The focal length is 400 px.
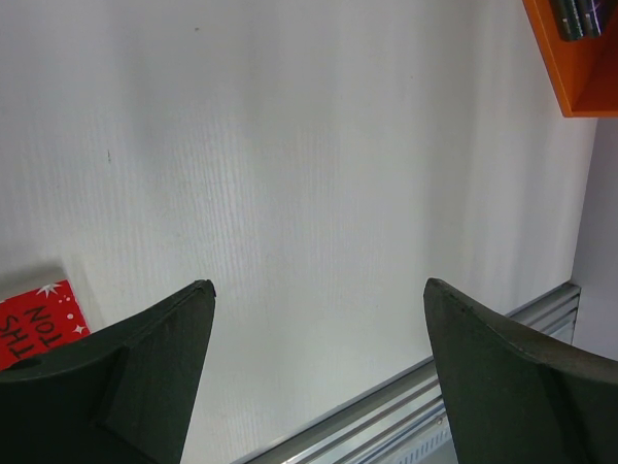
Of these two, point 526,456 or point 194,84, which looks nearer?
point 526,456

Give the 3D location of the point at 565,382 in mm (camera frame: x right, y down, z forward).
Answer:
(40, 24, 62)

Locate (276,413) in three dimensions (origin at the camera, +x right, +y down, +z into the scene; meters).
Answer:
(-0.031, 0.172, 0.377)

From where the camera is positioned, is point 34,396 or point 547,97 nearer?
point 34,396

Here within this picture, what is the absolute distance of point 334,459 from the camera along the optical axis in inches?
17.32

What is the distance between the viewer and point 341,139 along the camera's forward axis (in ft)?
1.16

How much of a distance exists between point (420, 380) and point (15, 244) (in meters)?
0.46

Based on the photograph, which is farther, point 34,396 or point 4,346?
point 4,346

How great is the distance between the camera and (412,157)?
0.41m

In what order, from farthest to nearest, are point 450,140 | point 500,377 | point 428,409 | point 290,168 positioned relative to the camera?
point 428,409, point 450,140, point 290,168, point 500,377

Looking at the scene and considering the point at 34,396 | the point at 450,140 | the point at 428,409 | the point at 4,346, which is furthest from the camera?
the point at 428,409

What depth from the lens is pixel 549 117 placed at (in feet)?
1.85

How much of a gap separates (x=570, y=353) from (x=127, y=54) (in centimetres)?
26.5

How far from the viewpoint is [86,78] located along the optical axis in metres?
0.23

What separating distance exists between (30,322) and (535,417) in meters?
0.25

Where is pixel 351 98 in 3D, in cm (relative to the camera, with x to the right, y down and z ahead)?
(3.7, -11.6, 35.0)

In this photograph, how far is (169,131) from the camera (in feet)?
0.87

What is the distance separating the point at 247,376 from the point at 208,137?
20.3cm

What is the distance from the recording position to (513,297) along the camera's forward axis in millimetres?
617

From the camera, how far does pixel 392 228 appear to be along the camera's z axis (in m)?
0.42

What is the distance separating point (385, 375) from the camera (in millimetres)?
465

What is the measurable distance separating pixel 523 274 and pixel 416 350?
10.05 inches

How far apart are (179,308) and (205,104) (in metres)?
0.20
